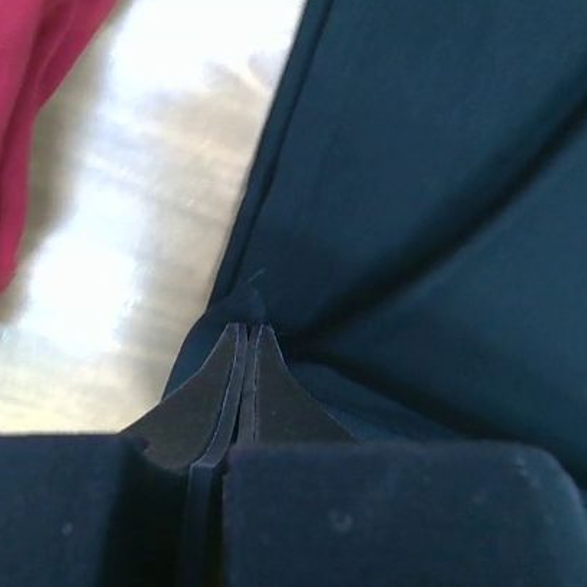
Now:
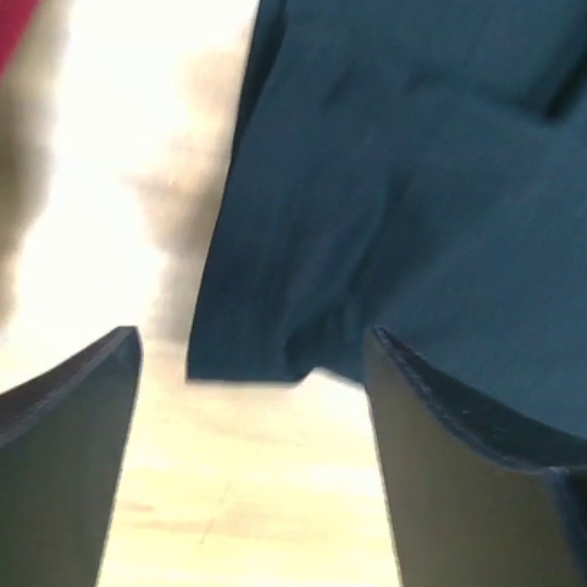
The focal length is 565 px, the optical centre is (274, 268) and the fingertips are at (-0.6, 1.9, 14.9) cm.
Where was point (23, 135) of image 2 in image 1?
[61, 148]
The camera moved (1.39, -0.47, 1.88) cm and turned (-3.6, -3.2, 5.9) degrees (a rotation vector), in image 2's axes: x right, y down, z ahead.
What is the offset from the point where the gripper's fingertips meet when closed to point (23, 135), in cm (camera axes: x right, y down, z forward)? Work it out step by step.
Match in image 1: (61, 148)
Lens distortion: small
Without the rotation = (61, 148) rotated by (3.6, 3.2, -5.9) degrees = (81, 134)
Disparity in x = 81 - 23 = 58 px
Pixels from centre = 81 - 274 = -193 px
Depth = (focal length * move right - pixels from centre * move ahead) / disparity = (565 * 1.39 - (-193) * 1.88) / 58 = (785.35 - (-362.84)) / 58 = 1148.19 / 58 = 19.8 cm
Right of the camera = (x - centre x) * depth / focal length = (23 - 274) * 19.8 / 565 = -8.8 cm
Down from the camera = (y - centre y) * depth / focal length = (135 - 268) * 19.8 / 565 = -4.7 cm
From the fingertips = (right, down, depth) - fingertips = (-8.8, -4.7, 19.8) - (-0.6, 1.9, 14.9) = (-8.2, -6.6, 4.9) cm
Would closing now pinch that exact spot? no
